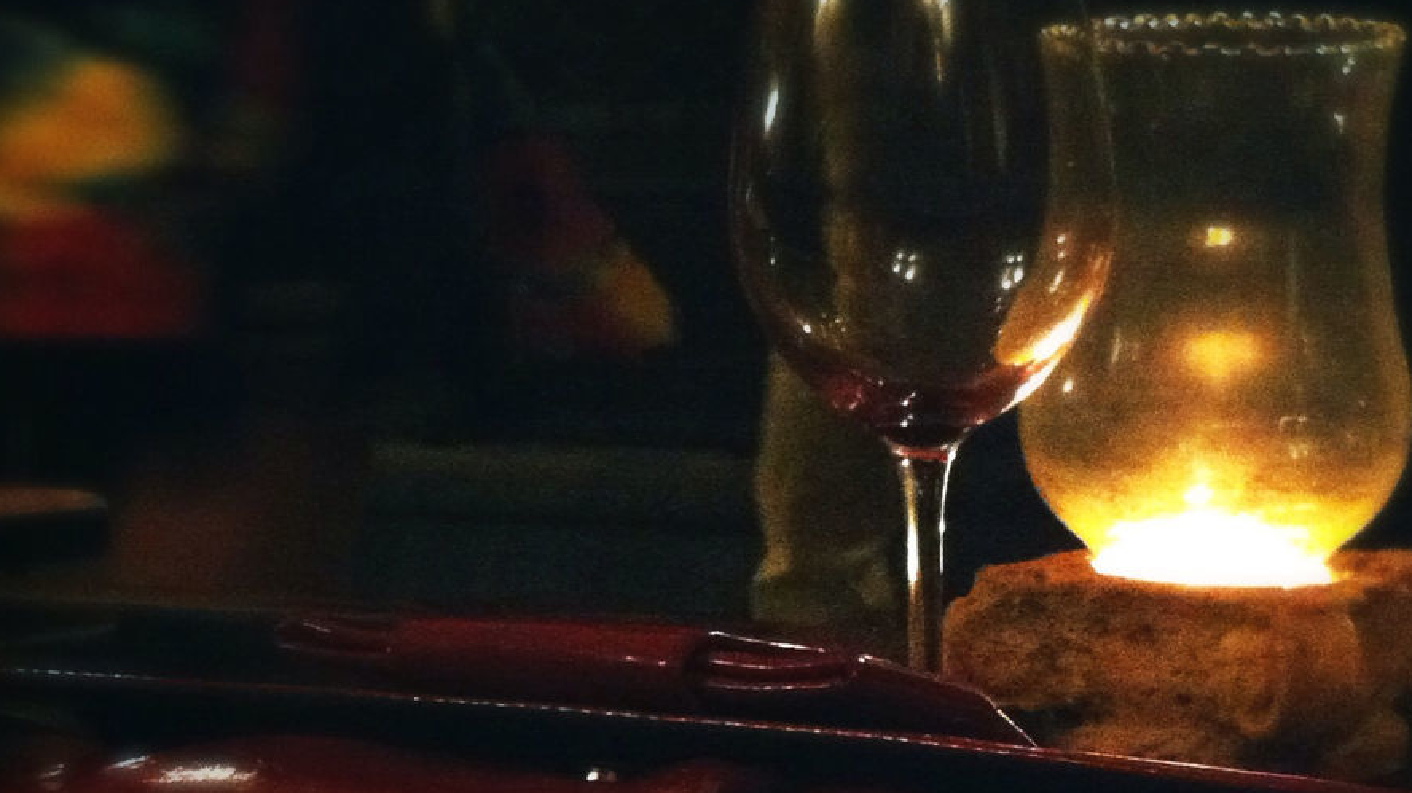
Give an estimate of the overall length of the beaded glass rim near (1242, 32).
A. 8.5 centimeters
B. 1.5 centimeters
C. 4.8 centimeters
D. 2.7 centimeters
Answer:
A
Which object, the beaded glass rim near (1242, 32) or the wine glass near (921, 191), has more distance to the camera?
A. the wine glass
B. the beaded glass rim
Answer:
B
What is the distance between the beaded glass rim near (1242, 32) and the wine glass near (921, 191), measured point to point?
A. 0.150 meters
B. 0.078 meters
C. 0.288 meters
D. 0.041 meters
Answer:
A
